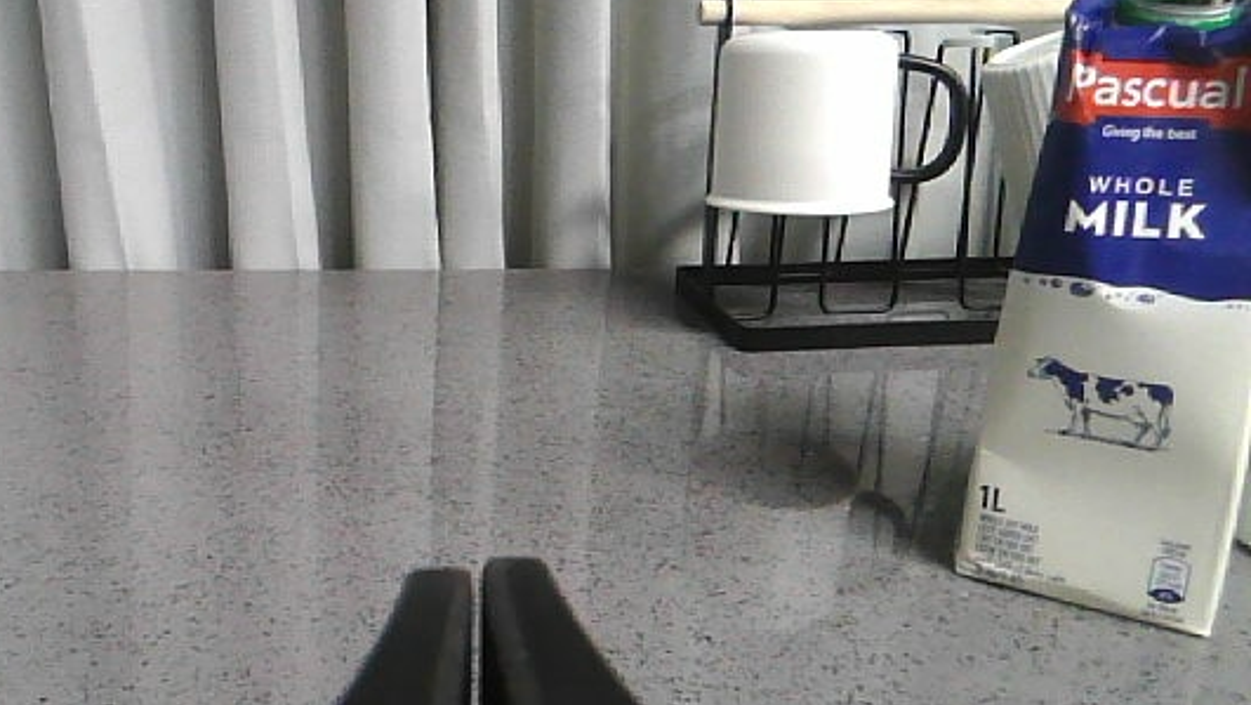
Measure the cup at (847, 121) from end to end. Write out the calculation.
Actual size ≈ 13.2 cm
Opposite edges: (715, 121), (962, 121)
Size in pixels = 962 − 715 = 247 px
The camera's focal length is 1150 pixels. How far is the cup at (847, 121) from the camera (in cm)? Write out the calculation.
Distance = focal length × actual size / size in pixels = 1150 × 13.2 / 247 = 61.5 cm
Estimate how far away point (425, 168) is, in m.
0.773
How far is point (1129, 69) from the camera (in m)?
0.331
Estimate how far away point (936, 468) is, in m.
0.481
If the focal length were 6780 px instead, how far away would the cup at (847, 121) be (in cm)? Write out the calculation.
Distance = focal length × actual size / size in pixels = 6780 × 13.2 / 247 = 362.3 cm
